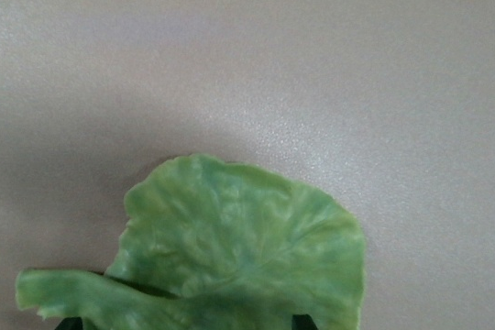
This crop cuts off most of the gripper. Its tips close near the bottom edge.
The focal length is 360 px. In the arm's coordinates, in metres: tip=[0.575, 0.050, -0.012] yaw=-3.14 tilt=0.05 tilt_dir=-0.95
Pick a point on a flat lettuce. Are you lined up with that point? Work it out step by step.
Flat lettuce: pixel (228, 314)
Where the gripper would land: (188, 321)
Offset right in the picture ≈ 0.018 m
Offset up in the picture ≈ 0.008 m
Picture right, in the arm's axes = (cos(yaw), sin(yaw)) = (cos(-3.14), sin(-3.14)) = (-1.000, -0.002)
Picture up, in the arm's axes = (-sin(yaw), cos(yaw)) = (0.002, -1.000)
Move = offset right × picture right + offset up × picture up = 0.018 × (-1.000, -0.002) + 0.008 × (0.002, -1.000) = (-0.018, -0.008) m
Target = tip + move = (0.575, 0.050) + (-0.018, -0.008) = (0.557, 0.042) m
Distance to move = √((-0.018)² + (-0.008)²) = 0.01970 m
Lined up (within 0.02 m)? 0.01970 < 0.02, so yes
